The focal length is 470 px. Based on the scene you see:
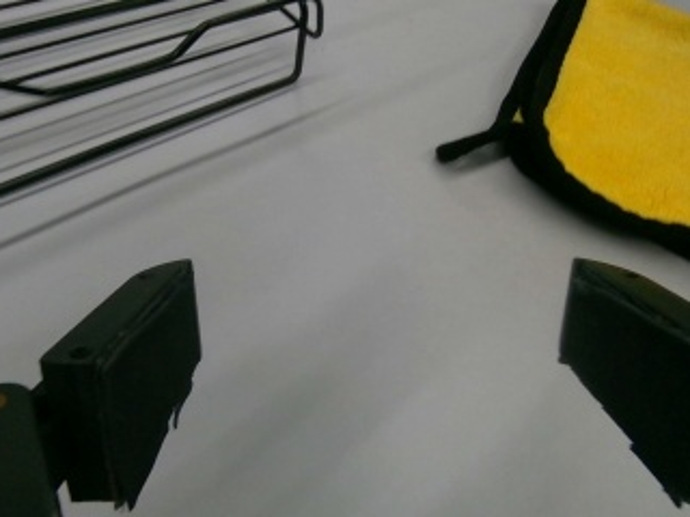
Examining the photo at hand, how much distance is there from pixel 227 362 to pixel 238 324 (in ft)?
0.050

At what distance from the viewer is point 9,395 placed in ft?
0.204

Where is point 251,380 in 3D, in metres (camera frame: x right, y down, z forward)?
(-0.032, 0.041, 0.158)

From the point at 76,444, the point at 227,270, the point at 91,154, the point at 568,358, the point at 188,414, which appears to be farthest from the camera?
the point at 91,154

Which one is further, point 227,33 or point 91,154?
point 227,33

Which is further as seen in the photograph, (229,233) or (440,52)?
(440,52)

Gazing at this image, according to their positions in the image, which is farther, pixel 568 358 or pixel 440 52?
pixel 440 52

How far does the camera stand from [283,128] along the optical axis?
0.231 meters

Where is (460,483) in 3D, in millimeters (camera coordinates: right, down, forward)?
(36, 71, 148)

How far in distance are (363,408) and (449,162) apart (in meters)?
0.132

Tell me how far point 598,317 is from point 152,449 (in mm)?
82

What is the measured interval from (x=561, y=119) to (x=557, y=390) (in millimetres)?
142

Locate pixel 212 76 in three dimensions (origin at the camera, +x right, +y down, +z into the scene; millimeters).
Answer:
(-71, -97, 247)

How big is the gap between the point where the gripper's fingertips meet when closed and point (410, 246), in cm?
9.0

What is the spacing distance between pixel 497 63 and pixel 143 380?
0.947 ft

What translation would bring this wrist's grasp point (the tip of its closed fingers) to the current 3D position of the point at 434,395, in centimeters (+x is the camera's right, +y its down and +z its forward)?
(2.4, 4.0, 5.0)

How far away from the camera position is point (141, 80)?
0.237 meters

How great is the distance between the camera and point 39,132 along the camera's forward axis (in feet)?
0.681

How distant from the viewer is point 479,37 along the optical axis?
307 millimetres

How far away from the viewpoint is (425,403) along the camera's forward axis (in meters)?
0.162

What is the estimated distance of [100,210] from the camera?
188mm

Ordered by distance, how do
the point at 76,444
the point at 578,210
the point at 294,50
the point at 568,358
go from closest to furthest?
the point at 76,444 < the point at 568,358 < the point at 578,210 < the point at 294,50

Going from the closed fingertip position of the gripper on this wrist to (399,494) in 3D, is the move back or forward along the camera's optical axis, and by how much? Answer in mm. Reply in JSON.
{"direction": "forward", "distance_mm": 30}

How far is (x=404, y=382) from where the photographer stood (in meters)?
0.165

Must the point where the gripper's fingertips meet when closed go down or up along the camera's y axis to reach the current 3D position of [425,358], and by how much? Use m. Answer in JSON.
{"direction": "down", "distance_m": 0.029}

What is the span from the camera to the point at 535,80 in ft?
0.837
